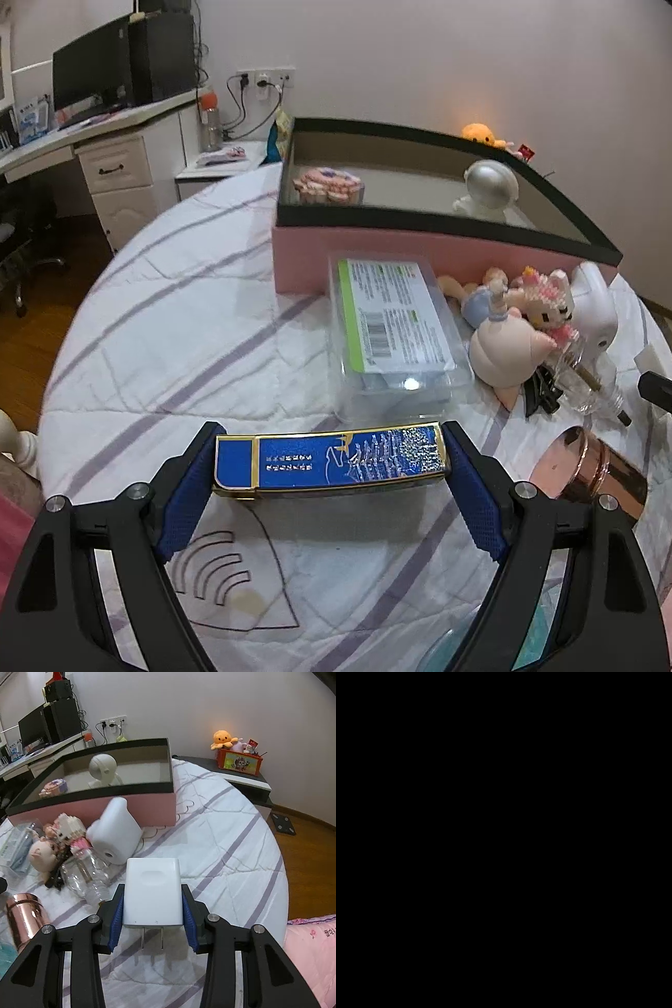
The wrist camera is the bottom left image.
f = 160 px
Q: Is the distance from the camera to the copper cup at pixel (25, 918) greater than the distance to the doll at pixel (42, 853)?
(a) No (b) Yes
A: (a)
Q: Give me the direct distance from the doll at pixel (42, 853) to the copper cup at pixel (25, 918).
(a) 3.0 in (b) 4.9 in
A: (a)
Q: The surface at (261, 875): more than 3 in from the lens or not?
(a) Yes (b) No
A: (a)
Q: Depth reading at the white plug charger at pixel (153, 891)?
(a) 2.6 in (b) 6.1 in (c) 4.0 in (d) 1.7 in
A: (c)
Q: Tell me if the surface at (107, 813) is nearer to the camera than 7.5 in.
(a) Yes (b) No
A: (a)
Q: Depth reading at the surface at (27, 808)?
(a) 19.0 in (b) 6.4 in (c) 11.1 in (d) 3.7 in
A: (b)
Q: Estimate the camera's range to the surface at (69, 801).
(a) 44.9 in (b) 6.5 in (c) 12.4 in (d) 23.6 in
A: (b)
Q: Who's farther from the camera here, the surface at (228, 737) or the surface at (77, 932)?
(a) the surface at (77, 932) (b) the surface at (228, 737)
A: (b)
